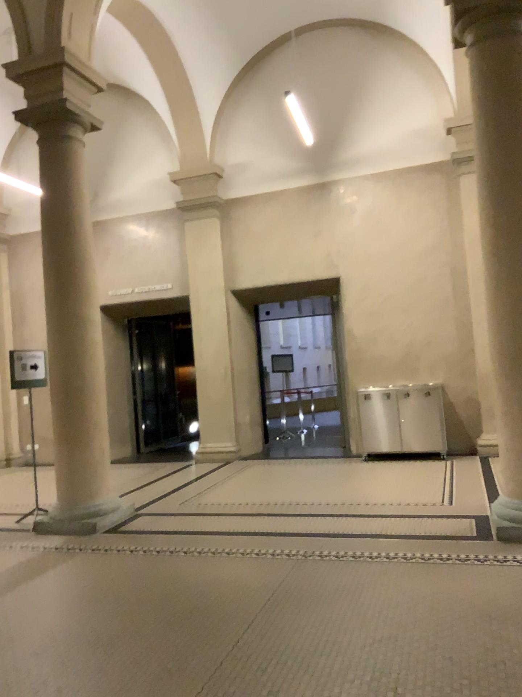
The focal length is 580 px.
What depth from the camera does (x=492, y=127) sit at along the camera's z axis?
463 cm

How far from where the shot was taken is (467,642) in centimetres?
292

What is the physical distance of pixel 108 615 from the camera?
3561mm

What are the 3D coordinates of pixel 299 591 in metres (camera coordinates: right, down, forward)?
(0.25, 1.58, 3.68)

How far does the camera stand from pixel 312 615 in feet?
10.9

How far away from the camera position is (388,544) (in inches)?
175

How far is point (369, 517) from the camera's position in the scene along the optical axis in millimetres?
4984

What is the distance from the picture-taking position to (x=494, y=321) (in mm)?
4812

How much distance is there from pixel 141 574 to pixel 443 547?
223 centimetres

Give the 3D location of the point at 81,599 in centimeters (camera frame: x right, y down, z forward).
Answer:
(-118, 171, 385)

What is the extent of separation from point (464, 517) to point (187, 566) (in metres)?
2.29

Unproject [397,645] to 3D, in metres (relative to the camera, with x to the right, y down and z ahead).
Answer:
(0.69, 1.53, 2.92)

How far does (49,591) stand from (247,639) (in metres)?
1.69

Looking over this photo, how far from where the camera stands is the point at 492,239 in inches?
184

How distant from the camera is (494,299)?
4.76 m
